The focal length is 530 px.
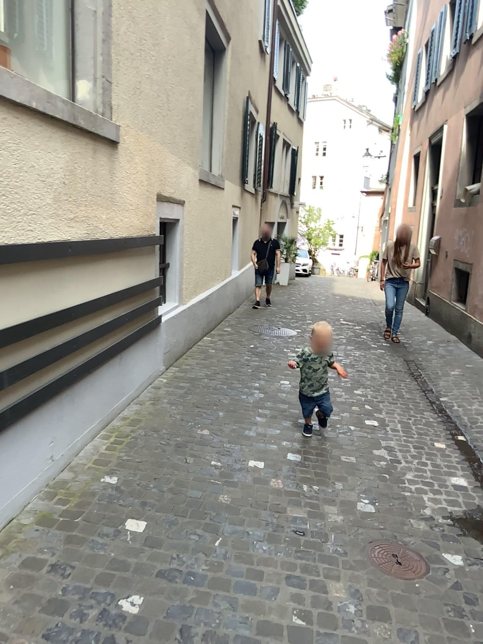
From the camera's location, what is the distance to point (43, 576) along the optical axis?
2070 mm

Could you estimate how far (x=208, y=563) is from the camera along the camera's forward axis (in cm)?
229

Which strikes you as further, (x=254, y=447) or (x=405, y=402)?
(x=405, y=402)

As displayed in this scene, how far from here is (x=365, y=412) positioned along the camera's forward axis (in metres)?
4.51

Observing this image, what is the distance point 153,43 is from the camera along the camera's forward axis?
13.7 feet

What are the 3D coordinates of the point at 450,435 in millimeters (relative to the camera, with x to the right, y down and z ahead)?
(1616, 926, 4117)

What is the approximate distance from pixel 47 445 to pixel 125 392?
1.20m

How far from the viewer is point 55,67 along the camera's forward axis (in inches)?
131

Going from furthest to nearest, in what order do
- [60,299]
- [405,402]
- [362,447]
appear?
[405,402]
[362,447]
[60,299]

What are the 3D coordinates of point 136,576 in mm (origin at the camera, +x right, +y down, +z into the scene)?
(-421, 1051, 2152)

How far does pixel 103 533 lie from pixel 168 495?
0.48 m

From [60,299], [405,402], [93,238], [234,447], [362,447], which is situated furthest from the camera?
[405,402]

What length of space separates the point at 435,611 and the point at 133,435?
2.07 m

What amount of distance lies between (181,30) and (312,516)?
14.1 feet

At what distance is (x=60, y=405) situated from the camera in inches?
113

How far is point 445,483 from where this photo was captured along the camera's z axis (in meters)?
3.34

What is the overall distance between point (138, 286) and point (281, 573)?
8.21ft

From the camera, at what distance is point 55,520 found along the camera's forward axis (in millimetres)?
2441

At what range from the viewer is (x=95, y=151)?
10.5 feet

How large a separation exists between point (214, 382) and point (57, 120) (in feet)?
9.37

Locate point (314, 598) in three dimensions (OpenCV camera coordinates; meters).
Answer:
(0.30, 1.14, 2.15)

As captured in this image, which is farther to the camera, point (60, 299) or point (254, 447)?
point (254, 447)
